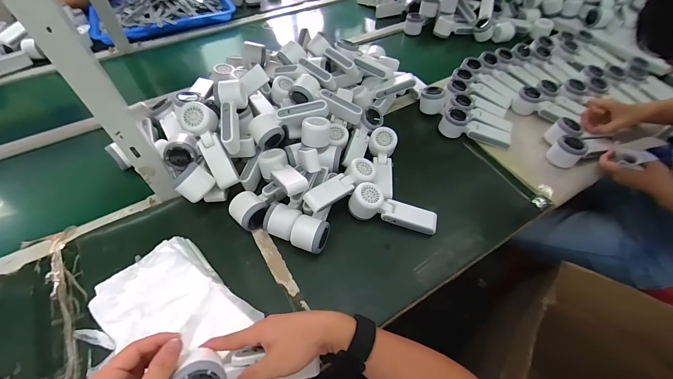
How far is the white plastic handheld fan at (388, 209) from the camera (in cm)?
57.6
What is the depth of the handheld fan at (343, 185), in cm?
56.9
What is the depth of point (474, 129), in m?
0.68
